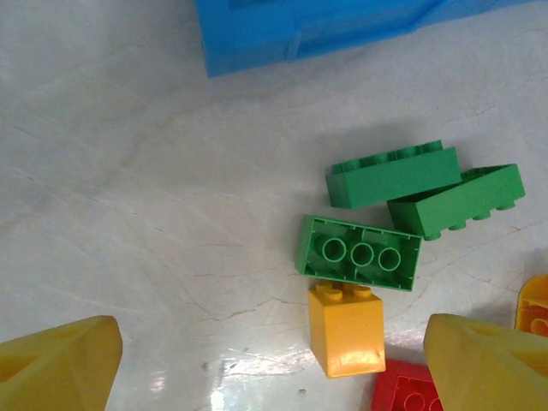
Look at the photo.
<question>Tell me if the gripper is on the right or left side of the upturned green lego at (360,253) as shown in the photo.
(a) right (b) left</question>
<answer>b</answer>
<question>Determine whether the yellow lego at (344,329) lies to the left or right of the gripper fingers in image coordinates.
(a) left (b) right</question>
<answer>b</answer>
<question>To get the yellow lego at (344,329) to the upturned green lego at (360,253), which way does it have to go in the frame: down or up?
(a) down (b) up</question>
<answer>b</answer>
